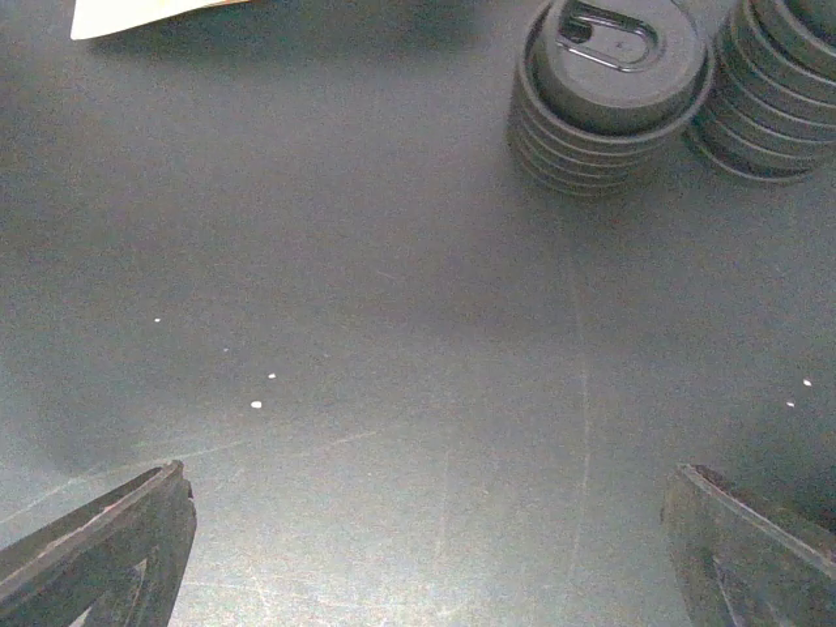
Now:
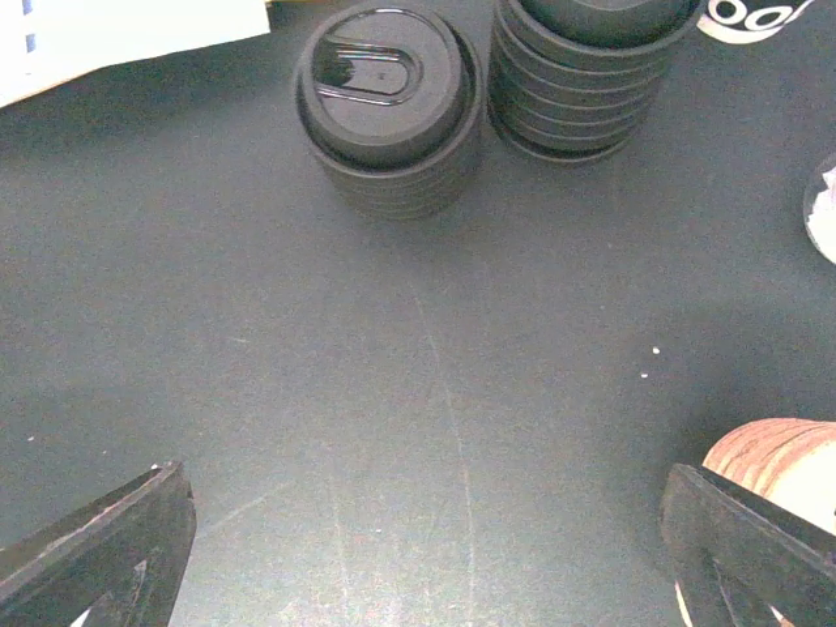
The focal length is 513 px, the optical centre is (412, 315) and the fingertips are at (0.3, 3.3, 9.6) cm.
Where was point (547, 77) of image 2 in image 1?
[790, 85]
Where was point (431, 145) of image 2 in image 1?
[652, 121]
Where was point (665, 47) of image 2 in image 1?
out of view
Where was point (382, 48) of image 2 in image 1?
[630, 18]
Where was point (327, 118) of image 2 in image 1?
[560, 67]
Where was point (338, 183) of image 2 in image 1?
[536, 141]
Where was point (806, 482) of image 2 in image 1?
out of view
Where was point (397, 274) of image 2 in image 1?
[557, 247]
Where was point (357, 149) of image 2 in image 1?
[579, 105]
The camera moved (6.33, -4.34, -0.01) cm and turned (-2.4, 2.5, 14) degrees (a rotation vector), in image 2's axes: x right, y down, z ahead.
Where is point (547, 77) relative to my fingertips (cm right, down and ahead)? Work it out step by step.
Match in image 1: (790, 85)
Lens distortion: small
Corrected for the turn = (790, 85) rotated by (2.4, -2.5, -14) degrees = (697, -16)
Shift in x = 697 - 547 = 150 px
Pixels from centre = 697 - 412 = 285 px
Depth = (focal length * move right - pixels from centre * move ahead) / shift = (513 * 6.33 - 285 * (-0.01)) / 150 = (3247.29 - (-2.85)) / 150 = 3250.14 / 150 = 21.7 cm
Right of the camera = (x - centre x) * depth / focal length = (547 - 412) * 21.7 / 513 = 5.7 cm
Down from the camera = (y - centre y) * depth / focal length = (77 - 315) * 21.7 / 513 = -10.1 cm
Offset = (right, down, depth) - fingertips = (5.7, -10.1, 21.7) - (0.3, 3.3, 9.6) = (5.4, -13.4, 12.1) cm
Would closing now pinch that exact spot? no
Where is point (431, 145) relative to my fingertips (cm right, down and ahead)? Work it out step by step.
Match in image 1: (652, 121)
Lens distortion: small
Corrected for the turn = (652, 121) rotated by (2.4, -2.5, -14) degrees = (573, 50)
Shift in x = 573 - 431 = 142 px
Pixels from centre = 573 - 412 = 161 px
Depth = (focal length * move right - pixels from centre * move ahead) / shift = (513 * 6.33 - 161 * (-0.01)) / 142 = (3247.29 - (-1.61)) / 142 = 3248.9 / 142 = 22.9 cm
Right of the camera = (x - centre x) * depth / focal length = (431 - 412) * 22.9 / 513 = 0.8 cm
Down from the camera = (y - centre y) * depth / focal length = (145 - 315) * 22.9 / 513 = -7.6 cm
Offset = (right, down, depth) - fingertips = (0.8, -7.6, 22.9) - (0.3, 3.3, 9.6) = (0.5, -10.9, 13.3) cm
Would closing now pinch that exact spot? no
